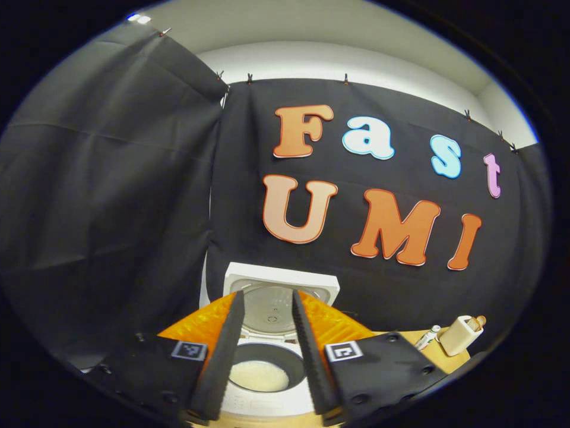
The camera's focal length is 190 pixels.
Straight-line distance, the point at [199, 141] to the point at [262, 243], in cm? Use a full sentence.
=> Measured point to point, the point at [199, 141] and the point at [262, 243] are 61.8 centimetres apart.
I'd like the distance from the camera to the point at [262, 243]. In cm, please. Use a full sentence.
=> The camera is separated from the point at [262, 243] by 83.4 centimetres.
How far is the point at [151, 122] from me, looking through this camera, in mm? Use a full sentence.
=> The depth of the point at [151, 122] is 470 millimetres.
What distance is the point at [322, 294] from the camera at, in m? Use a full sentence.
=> From where the picture was taken, the point at [322, 294] is about 0.342 metres away.
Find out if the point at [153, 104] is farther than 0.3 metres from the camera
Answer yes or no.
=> Yes
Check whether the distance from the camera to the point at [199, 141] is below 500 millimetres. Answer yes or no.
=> No
